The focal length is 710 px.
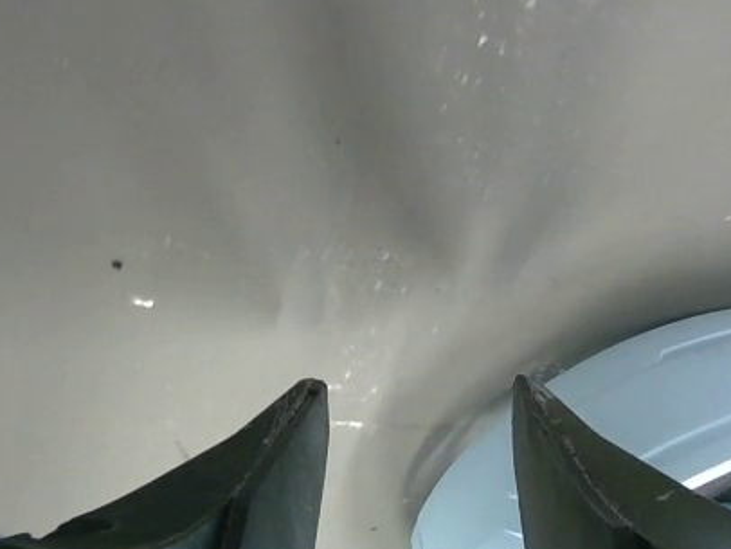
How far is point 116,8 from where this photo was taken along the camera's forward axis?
0.109 metres

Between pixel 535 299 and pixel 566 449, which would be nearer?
pixel 566 449

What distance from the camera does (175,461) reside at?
0.195 metres

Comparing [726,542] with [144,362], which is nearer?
[726,542]

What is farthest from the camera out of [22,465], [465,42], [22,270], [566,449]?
[22,465]

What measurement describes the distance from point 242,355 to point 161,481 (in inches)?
3.01

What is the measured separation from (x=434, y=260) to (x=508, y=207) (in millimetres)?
20

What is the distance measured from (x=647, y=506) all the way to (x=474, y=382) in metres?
0.113

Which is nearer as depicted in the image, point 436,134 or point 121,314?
point 436,134

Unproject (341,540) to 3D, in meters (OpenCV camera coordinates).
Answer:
(-0.008, 0.094, 0.244)

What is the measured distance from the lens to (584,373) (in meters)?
0.179

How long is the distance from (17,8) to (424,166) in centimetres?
7.2

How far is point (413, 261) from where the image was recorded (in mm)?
155

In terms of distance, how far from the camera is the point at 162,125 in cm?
12.4

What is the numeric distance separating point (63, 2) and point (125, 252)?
49 mm

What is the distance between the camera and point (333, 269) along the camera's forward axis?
6.02 inches

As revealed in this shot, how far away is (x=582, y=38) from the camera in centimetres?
12.3

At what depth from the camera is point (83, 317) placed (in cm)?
15.2

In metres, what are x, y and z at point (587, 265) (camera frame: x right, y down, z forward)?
(0.053, -0.002, 0.163)

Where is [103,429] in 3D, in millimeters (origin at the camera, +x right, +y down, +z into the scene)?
(-66, 39, 180)

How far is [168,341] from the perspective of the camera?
0.528 feet

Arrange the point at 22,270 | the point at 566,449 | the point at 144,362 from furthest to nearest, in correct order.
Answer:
1. the point at 144,362
2. the point at 22,270
3. the point at 566,449
